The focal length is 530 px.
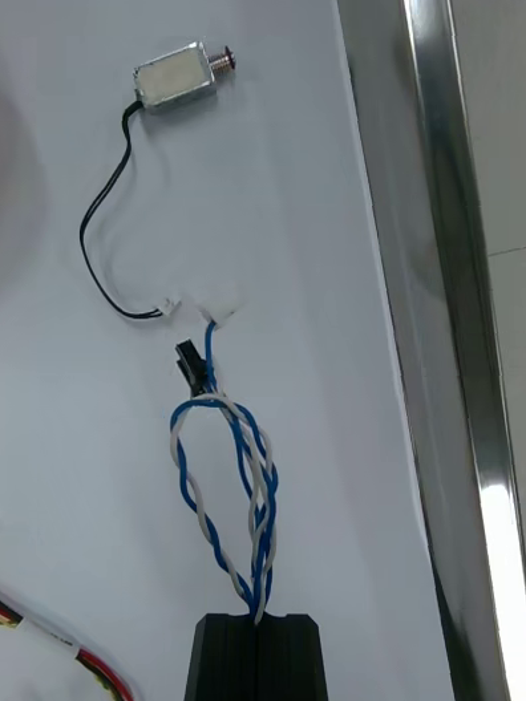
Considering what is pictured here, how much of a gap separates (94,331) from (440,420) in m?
0.110

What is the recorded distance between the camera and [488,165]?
0.159 m

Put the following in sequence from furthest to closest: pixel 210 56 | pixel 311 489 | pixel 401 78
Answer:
pixel 311 489
pixel 210 56
pixel 401 78

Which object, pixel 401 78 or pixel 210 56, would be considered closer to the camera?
pixel 401 78

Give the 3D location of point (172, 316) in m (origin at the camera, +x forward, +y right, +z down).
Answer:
(0.165, -0.028, -0.010)

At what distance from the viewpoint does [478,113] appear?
15.7cm

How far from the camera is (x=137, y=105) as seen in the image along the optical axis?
0.504ft

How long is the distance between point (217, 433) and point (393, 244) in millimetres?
80

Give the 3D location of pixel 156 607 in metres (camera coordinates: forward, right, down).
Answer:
(0.182, -0.038, 0.092)

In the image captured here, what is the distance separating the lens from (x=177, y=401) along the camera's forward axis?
0.557 ft

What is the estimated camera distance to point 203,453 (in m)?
0.172

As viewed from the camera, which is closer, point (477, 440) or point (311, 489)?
point (477, 440)

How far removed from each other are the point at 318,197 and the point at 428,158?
37mm

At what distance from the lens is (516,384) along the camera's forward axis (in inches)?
6.72

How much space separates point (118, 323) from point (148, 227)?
3.1 cm

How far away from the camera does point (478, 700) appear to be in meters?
0.178

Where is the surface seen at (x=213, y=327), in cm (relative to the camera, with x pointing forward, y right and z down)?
(16.5, -1.6, -0.7)

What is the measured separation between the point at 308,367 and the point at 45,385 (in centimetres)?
8.5

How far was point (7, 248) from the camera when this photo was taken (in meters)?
0.162

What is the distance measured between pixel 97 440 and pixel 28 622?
7.7 centimetres

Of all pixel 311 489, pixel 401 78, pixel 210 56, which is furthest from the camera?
pixel 311 489

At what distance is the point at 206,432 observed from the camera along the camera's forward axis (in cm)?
17.1
